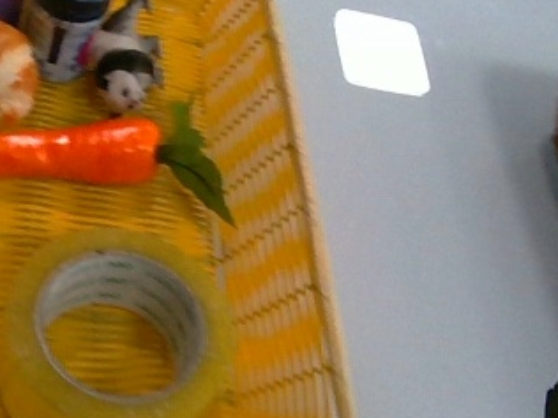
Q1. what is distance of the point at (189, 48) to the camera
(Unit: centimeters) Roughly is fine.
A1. 51 cm

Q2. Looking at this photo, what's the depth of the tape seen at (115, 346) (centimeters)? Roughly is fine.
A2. 38 cm

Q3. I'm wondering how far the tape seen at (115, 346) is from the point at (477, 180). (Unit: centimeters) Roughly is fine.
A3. 33 cm

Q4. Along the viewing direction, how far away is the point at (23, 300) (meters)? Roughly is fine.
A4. 0.31 m

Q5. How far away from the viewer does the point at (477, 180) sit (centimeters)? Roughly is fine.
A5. 58 cm

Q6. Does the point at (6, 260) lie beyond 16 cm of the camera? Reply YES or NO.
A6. YES

